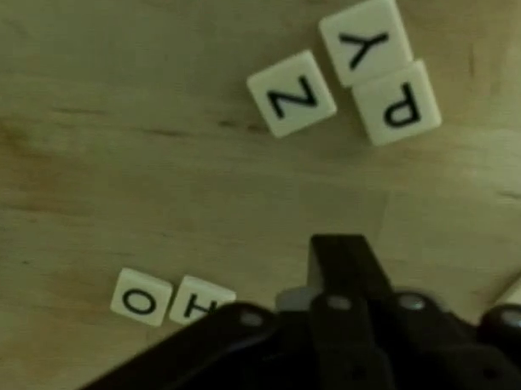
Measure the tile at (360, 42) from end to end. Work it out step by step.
Physical size ≈ 1.9 cm
Endpoints: (329, 53), (404, 27)
Apparent size = √((404 - 329)² + (53 - 27)²) = 79 px
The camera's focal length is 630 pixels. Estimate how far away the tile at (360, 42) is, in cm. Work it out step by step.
Distance = focal length · physical size / apparent size = 630 · 1.9 / 79 = 15.2 cm
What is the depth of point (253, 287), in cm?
20.8
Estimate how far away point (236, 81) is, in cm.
17.1
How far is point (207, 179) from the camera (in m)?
0.189
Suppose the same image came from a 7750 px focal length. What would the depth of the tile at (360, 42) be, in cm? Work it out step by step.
Distance = focal length · physical size / apparent size = 7750 · 1.9 / 79 = 186.4 cm
